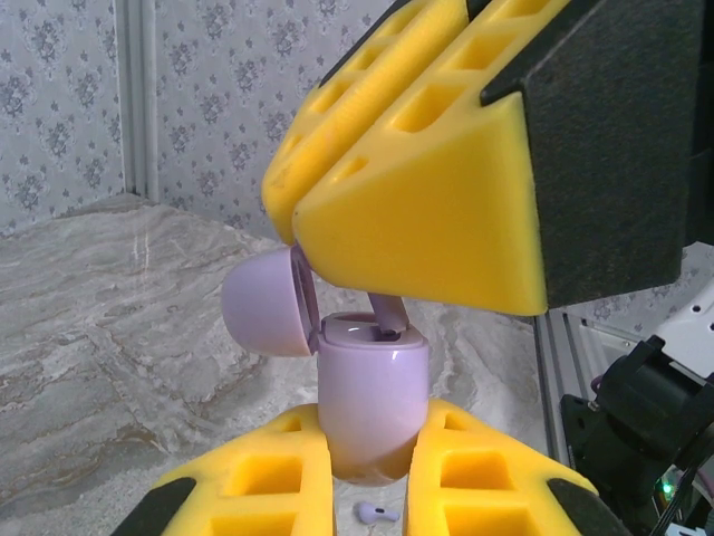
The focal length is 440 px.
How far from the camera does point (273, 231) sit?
0.773 m

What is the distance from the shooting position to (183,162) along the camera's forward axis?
0.771 meters

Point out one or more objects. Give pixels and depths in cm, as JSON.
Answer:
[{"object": "upright lilac charging case", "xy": [372, 385], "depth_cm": 7.2}, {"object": "lilac earbud", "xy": [387, 316], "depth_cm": 7.8}]

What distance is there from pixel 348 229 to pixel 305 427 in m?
0.037

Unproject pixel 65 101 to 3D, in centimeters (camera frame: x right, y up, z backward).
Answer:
(-41.1, 23.7, -61.5)

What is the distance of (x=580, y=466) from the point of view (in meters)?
0.402

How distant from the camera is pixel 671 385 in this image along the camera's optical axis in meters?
0.325

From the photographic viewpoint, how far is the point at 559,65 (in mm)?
45

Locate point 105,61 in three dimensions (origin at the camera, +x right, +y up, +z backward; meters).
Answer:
(-0.382, 0.315, -0.663)

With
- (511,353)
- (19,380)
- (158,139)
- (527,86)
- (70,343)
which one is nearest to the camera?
(527,86)

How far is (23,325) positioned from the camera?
43.7 cm

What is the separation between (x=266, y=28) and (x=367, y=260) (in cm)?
67.5

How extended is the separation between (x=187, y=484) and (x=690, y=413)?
380mm

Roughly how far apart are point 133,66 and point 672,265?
32.17 inches

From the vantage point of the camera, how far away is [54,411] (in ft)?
1.193

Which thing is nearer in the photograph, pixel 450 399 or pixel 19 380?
pixel 19 380

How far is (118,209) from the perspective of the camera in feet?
2.237

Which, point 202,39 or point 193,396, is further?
point 202,39
